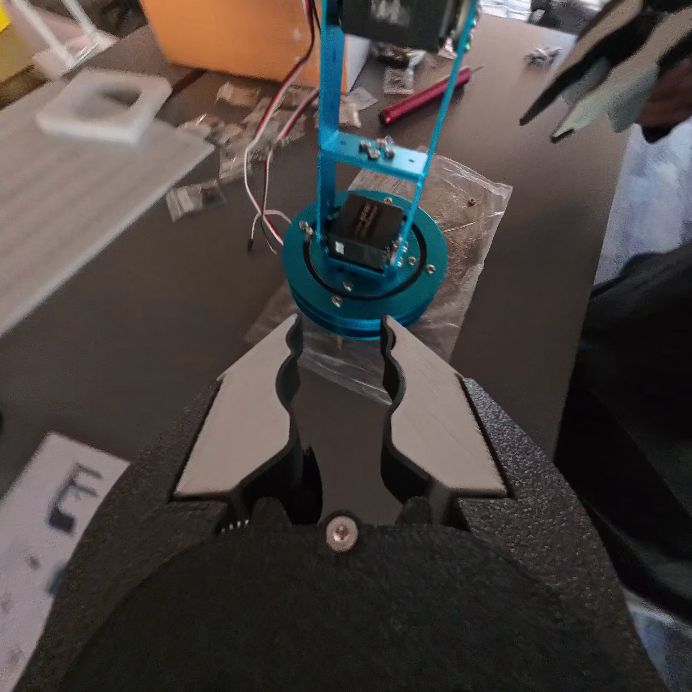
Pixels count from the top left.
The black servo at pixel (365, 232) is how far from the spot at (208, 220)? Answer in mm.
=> 219
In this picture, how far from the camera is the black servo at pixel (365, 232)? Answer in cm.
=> 19
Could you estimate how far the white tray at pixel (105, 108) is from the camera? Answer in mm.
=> 383
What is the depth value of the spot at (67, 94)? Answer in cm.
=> 37
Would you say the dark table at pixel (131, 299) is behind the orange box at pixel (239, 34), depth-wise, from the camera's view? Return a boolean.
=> False
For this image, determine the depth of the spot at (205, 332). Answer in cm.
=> 27
